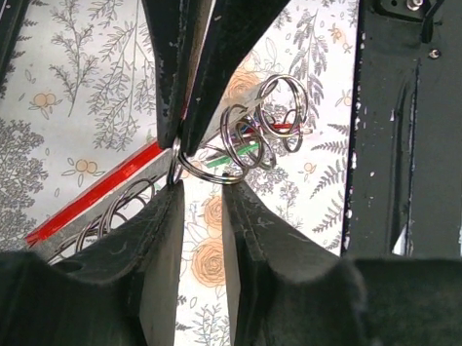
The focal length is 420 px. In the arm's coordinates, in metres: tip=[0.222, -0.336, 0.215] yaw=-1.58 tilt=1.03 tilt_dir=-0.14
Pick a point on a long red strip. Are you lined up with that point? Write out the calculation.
Long red strip: pixel (138, 161)
Where the gripper would land if lowered straight down: (156, 189)
Gap right in the picture ≈ -0.014 m
Gap up in the picture ≈ 0.022 m
Picture right, in the arm's axes = (cos(yaw), sin(yaw)) = (cos(-1.58), sin(-1.58)) = (-0.009, -1.000)
Picture up, in the arm's axes = (-sin(yaw), cos(yaw)) = (1.000, -0.009)
Move = gap right * picture right + gap up * picture up = -0.014 * (-0.009, -1.000) + 0.022 * (1.000, -0.009) = (0.022, 0.014) m
Goal = tip + move = (0.222, -0.336) + (0.022, 0.014) = (0.244, -0.322) m
Length of the move = sqrt(0.022^2 + 0.014^2) = 0.026 m
Lined up (within 0.02 m)? 0.026 >= 0.02, so no
